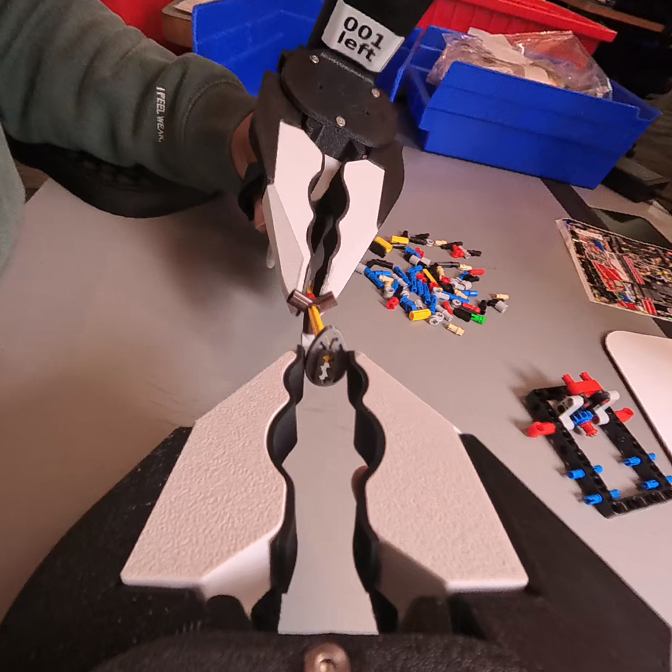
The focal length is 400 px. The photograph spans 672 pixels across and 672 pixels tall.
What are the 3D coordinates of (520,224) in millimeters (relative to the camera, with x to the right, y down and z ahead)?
(213, -122, 487)

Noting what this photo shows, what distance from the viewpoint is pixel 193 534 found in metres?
0.065

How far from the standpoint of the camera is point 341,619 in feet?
0.511

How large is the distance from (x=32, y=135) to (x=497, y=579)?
1.403 ft

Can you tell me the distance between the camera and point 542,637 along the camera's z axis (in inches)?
2.02

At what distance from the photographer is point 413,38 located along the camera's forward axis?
2.091 ft

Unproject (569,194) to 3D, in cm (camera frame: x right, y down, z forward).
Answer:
(32.3, -18.8, 59.2)

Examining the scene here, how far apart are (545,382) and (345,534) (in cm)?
19.7

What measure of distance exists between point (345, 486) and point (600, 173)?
0.622 meters

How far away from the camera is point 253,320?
28.0cm

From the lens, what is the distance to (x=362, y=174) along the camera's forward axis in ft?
0.780

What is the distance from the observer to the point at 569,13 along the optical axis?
0.810 meters

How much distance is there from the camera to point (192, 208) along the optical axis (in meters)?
0.368

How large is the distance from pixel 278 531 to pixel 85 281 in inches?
10.72

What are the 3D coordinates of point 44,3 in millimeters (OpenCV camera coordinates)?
(-198, -219, 300)

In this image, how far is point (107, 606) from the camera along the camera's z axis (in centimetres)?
5.4
